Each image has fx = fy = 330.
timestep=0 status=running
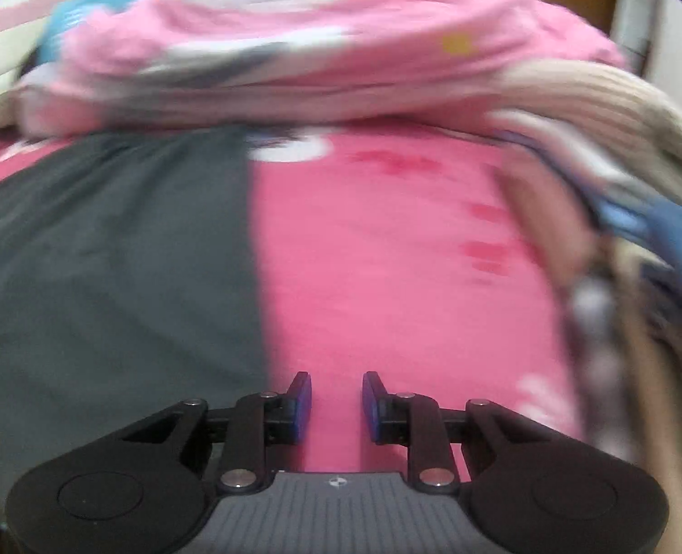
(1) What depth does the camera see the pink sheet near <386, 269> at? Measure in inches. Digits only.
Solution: 9.3
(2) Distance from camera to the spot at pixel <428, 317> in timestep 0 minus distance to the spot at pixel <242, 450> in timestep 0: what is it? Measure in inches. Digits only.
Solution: 5.5
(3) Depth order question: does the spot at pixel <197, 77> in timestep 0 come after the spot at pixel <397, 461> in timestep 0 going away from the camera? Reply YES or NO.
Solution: YES
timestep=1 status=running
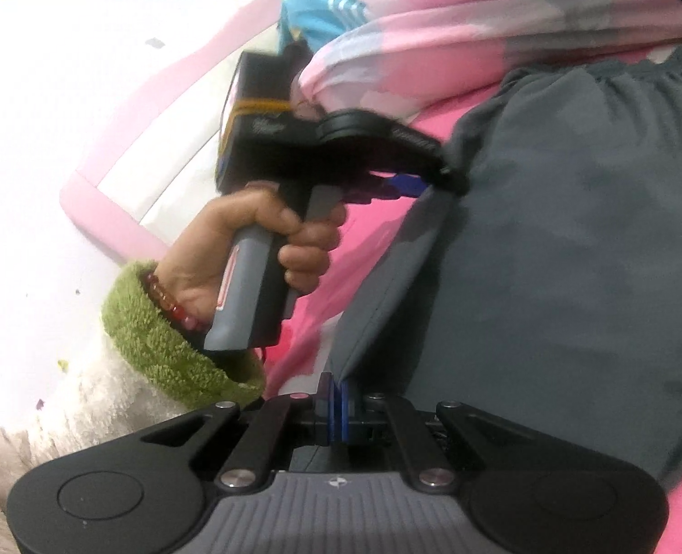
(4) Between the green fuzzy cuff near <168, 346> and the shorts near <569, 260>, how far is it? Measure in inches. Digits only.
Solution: 9.1
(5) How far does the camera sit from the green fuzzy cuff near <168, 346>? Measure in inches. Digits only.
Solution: 7.0
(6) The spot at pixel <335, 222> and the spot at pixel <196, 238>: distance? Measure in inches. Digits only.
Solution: 3.3
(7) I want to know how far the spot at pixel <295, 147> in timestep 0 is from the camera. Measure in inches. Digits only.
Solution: 16.0
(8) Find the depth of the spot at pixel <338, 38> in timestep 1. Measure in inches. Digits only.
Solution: 18.4
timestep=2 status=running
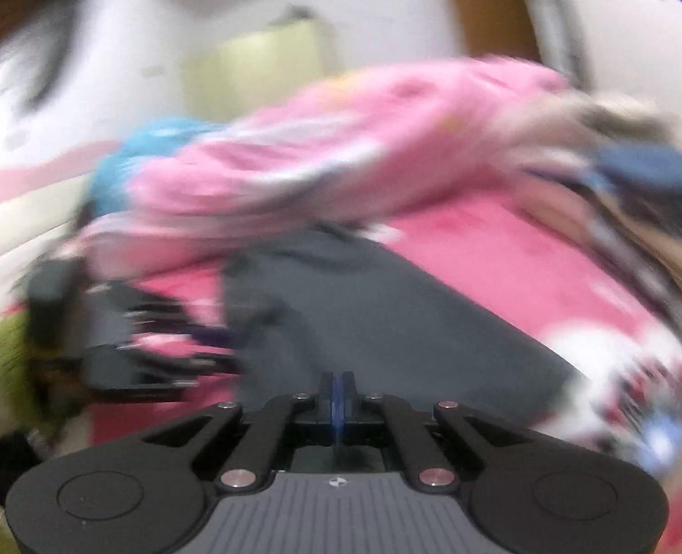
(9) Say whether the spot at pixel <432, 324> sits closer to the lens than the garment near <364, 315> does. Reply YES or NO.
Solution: YES
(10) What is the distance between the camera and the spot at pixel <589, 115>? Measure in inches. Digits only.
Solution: 12.1
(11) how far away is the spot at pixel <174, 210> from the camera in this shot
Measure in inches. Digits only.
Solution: 25.2
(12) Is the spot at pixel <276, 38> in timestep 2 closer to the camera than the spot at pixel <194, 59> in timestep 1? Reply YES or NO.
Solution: NO
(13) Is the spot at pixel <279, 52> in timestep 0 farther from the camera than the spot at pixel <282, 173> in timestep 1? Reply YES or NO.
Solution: YES
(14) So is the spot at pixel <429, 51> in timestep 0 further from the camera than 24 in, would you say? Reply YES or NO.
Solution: NO
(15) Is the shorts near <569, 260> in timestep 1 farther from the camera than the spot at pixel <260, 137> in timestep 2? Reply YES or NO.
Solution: NO
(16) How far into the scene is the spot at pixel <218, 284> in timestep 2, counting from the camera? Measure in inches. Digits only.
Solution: 18.8
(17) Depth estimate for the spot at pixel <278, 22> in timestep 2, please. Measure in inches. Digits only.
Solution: 73.0
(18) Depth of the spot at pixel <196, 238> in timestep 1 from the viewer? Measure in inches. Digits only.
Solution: 7.3
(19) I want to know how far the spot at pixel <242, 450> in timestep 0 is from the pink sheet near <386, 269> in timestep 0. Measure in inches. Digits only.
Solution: 7.3
